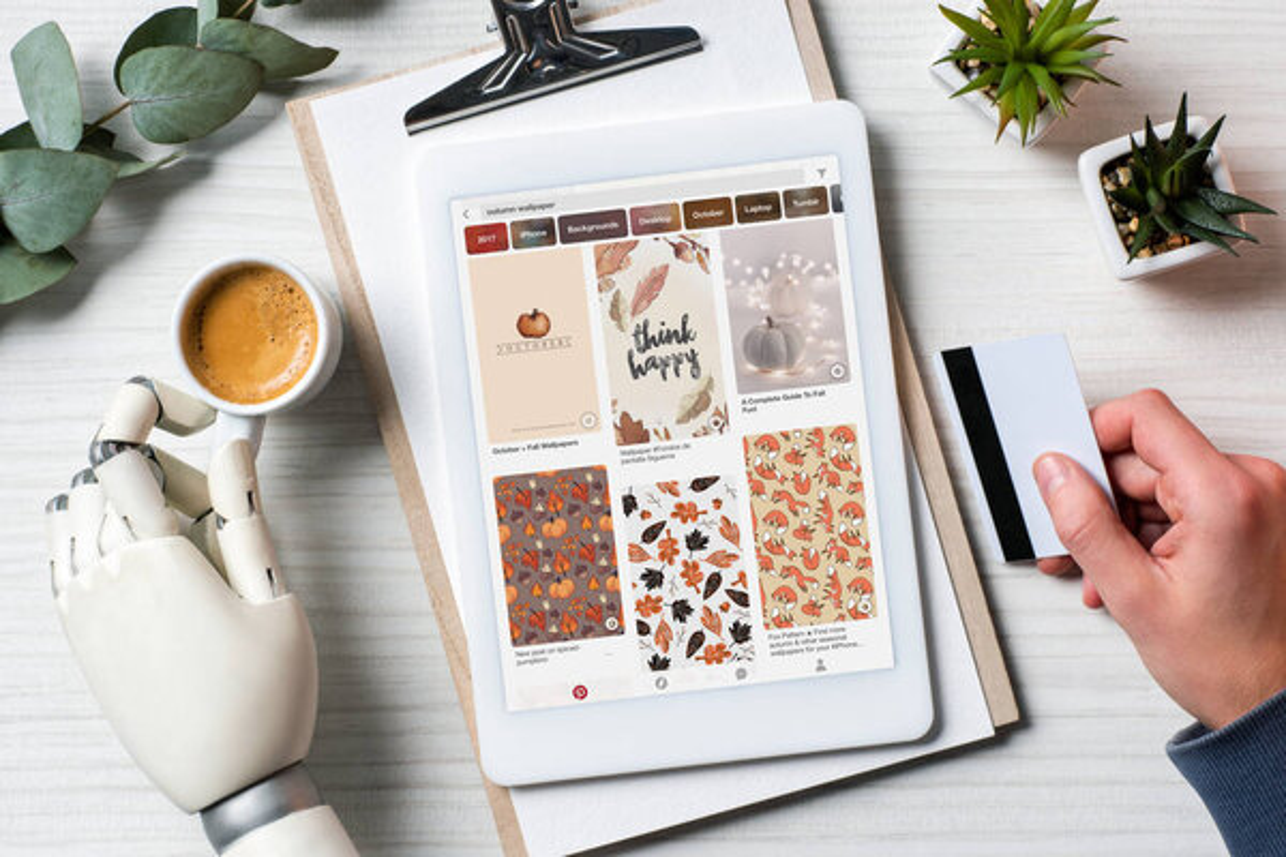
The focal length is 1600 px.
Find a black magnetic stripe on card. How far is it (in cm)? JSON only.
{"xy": [989, 455], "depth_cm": 61.2}
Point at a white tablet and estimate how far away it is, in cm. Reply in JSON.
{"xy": [671, 444], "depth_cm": 61.5}
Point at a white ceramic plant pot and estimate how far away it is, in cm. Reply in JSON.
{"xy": [987, 103], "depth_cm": 61.2}
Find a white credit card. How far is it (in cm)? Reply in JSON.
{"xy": [1019, 433], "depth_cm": 60.9}
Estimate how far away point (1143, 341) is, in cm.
62.8
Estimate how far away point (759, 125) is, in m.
0.616
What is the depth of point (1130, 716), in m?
0.621
